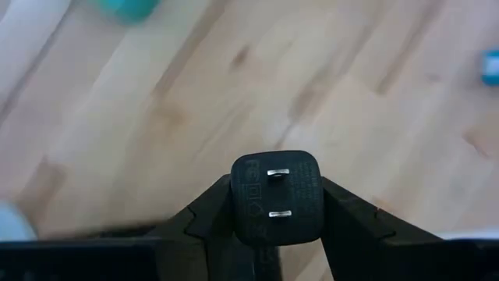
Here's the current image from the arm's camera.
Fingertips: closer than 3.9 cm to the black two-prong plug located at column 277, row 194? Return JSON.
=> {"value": true}
